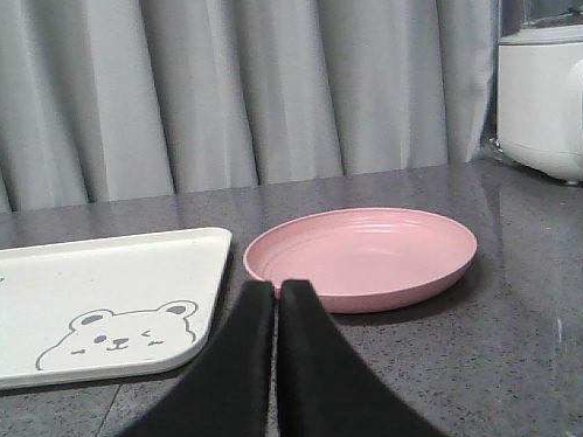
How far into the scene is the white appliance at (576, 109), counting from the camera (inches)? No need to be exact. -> 25 inches
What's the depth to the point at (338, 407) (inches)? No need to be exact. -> 3 inches
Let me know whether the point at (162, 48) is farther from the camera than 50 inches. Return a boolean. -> false
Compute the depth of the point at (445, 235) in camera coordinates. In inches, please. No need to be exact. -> 21 inches
